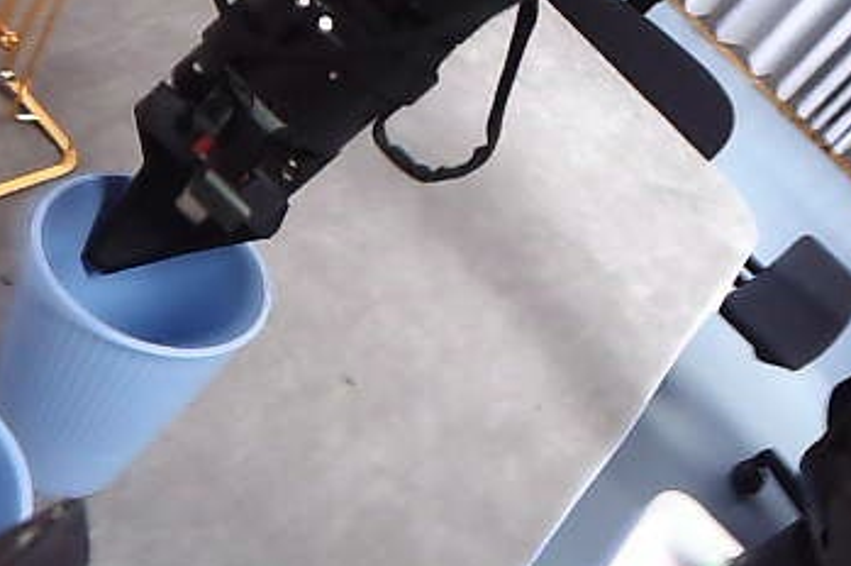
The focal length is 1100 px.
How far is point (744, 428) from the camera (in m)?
2.464
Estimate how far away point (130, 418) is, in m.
0.395
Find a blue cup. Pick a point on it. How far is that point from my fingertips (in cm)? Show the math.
Where the fingertips would meet: at (461, 530), depth ≈ 13.3 cm
Blue cup: at (106, 354), depth ≈ 36.0 cm
Forward = object depth − fingertip depth = 36.0 − 13.3 = 22.7 cm
Right of the fingertips ≈ -11.5 cm
Down from the fingertips ≈ -1.1 cm
Distance = √(forward² + right² + down²) = √(22.7² + (-11.5)² + (-1.1)²) = 25.5 cm
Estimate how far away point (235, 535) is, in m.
0.466
